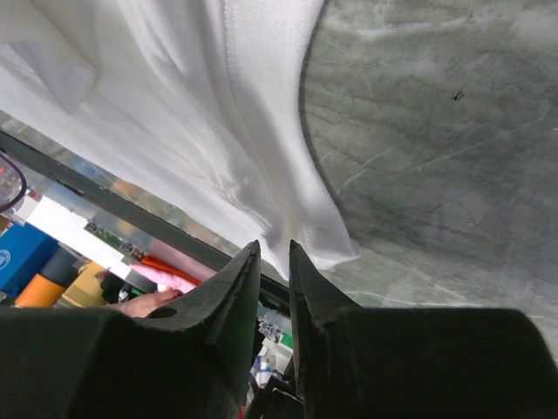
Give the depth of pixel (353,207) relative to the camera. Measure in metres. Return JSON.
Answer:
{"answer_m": 0.130}
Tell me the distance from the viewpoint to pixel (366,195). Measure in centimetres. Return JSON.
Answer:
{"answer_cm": 11.9}
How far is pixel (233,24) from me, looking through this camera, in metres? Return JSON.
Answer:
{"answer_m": 0.079}
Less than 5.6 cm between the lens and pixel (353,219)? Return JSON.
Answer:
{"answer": false}
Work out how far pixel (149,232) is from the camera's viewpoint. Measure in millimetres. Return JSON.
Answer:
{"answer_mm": 456}
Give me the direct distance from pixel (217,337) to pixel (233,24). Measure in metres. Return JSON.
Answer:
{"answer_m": 0.068}
